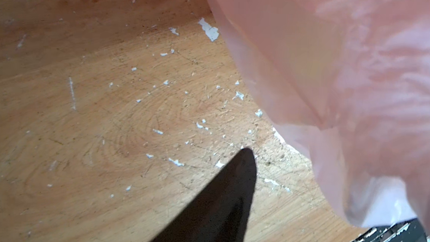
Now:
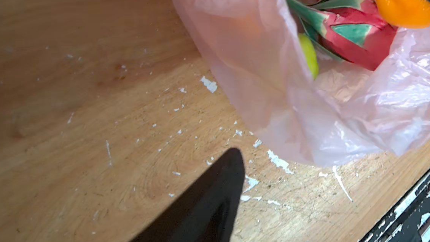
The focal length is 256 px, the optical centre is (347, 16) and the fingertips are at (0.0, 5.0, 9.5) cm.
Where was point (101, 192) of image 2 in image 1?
[60, 139]
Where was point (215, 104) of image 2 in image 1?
[215, 55]
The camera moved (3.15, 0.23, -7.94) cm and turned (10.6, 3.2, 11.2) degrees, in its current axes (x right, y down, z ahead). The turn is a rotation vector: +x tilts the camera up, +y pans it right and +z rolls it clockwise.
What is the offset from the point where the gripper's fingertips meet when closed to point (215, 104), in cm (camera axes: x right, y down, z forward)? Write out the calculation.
Same point in image 1: (215, 55)
Lens distortion: small, but non-square pixels can throw off triangulation
Estimated depth ~ 27.6 cm
Right of the camera ~ -14.2 cm
Down from the camera ~ 8.9 cm
From the fingertips = (right, down, depth) - fingertips = (-14.2, 8.9, 27.6) - (0.0, 5.0, 9.5) = (-14.2, 3.9, 18.1) cm
Is that point where the fingertips would close? no
